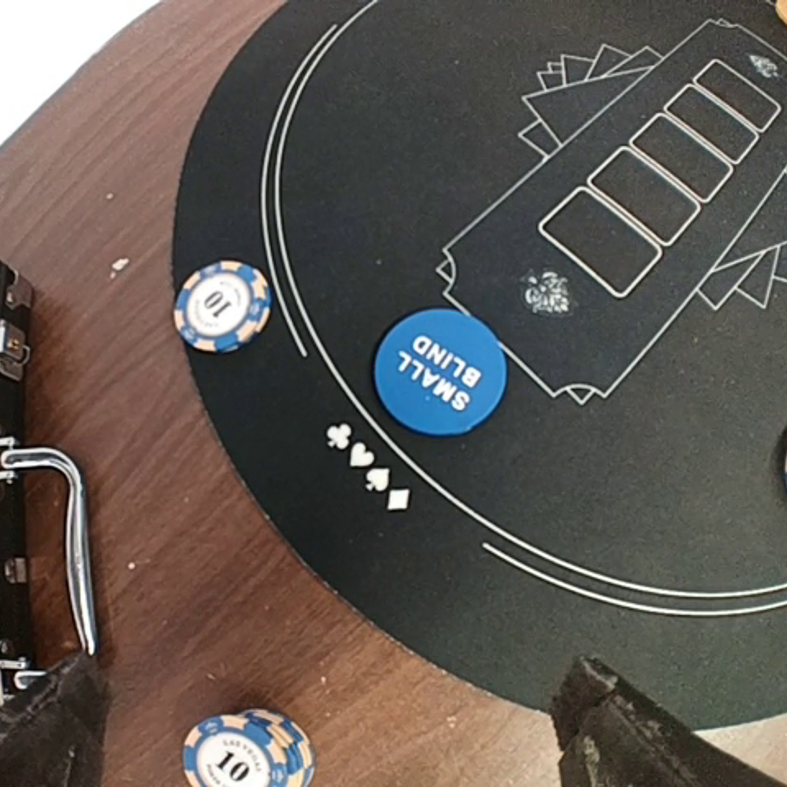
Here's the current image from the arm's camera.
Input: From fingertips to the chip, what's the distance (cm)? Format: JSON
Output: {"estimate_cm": 10}
